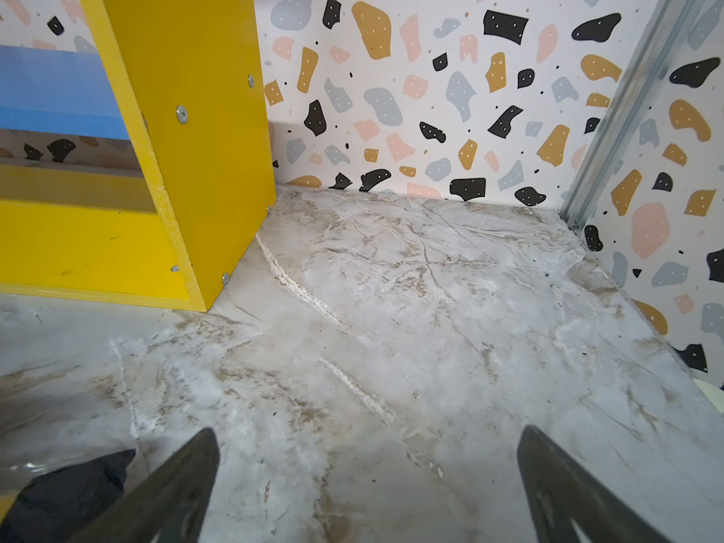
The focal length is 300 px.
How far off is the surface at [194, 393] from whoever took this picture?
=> 20.7 centimetres
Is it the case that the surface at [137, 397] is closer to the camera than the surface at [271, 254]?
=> Yes
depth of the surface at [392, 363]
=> 23.2 centimetres
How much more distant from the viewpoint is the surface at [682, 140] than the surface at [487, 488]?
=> 15.4 centimetres
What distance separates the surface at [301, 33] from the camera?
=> 38.4 centimetres
